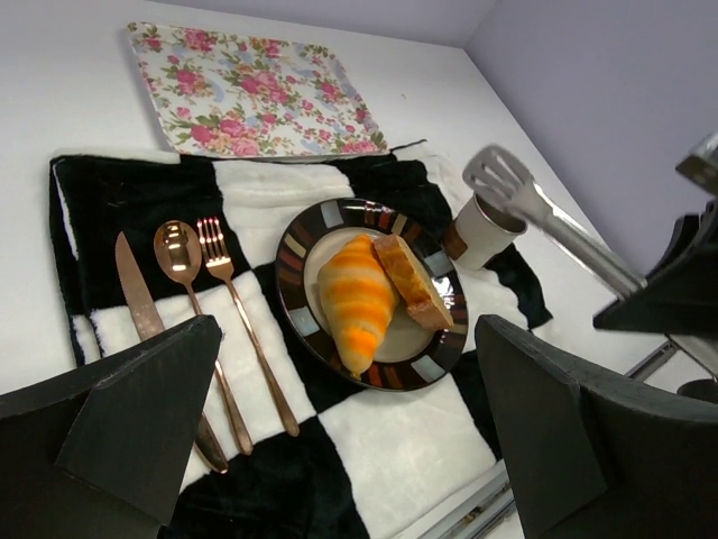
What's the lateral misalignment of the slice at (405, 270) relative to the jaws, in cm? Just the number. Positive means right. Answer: +5
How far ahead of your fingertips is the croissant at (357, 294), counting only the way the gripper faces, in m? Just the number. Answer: 0.16
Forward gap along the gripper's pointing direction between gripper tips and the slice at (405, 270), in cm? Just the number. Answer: 18
